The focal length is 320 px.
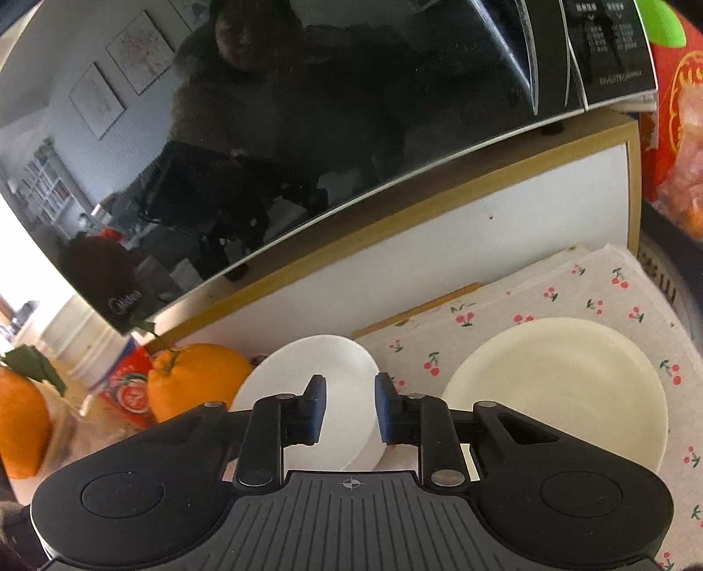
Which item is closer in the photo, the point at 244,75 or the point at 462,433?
the point at 462,433

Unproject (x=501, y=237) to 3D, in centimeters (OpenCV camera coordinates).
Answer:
(11.3, -4.9, 22.6)

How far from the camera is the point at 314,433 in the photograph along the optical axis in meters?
0.089

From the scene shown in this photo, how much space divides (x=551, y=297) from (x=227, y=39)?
0.252 meters

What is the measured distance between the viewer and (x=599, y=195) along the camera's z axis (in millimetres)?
199

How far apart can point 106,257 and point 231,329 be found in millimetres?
131

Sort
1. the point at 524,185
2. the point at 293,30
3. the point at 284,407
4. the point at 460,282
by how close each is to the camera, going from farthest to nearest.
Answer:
the point at 460,282 → the point at 524,185 → the point at 293,30 → the point at 284,407

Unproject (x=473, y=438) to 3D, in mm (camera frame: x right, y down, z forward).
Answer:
(33, 37, 79)

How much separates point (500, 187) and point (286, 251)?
169mm

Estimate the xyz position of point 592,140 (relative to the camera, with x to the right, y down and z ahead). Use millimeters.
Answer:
(179, -120, 173)

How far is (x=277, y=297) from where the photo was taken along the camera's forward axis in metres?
0.260

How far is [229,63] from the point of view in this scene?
118 millimetres

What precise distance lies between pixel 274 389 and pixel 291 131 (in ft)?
0.493

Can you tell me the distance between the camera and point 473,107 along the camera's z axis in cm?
13.2

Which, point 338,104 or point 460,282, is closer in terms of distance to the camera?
point 338,104

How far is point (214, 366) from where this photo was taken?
9.33 inches

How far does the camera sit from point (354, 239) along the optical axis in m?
0.230

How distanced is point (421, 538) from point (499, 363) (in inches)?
5.53

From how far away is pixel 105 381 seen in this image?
240mm

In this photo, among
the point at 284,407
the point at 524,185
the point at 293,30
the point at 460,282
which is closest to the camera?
the point at 284,407

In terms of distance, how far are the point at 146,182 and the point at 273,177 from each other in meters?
0.076

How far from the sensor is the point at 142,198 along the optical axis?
6.08 inches

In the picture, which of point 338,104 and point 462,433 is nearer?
point 462,433
